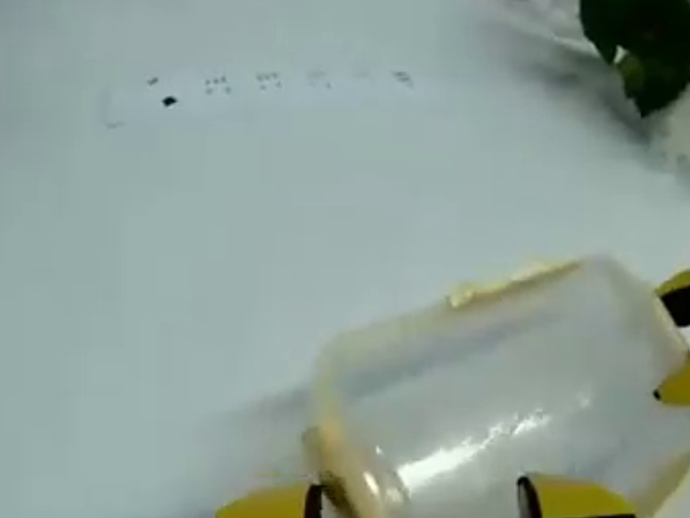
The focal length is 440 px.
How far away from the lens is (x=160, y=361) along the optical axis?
0.19 m

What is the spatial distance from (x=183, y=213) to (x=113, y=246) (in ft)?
0.15

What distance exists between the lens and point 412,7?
1.653 feet

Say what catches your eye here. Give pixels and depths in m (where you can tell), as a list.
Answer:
- potted green plant (680, 15): 0.325 m
- clear plastic container (514, 404)
- white table (44, 301)

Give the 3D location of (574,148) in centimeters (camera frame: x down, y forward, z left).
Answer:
(-11.6, 38.6, -22.7)

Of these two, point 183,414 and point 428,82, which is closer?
point 183,414

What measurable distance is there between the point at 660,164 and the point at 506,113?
0.25 m

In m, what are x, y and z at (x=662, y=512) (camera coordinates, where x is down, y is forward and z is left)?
(0.158, 0.180, -0.189)

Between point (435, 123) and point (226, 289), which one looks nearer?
point (226, 289)

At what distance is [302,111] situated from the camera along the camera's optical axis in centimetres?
31.2

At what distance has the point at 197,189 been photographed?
0.25 meters

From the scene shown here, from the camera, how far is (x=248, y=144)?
0.918ft

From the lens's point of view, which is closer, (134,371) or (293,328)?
(134,371)

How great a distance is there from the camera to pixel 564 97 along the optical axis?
458 millimetres

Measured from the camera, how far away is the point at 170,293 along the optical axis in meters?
0.21

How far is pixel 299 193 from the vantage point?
0.867 ft

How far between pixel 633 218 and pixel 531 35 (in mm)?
387

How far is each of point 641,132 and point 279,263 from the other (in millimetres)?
538
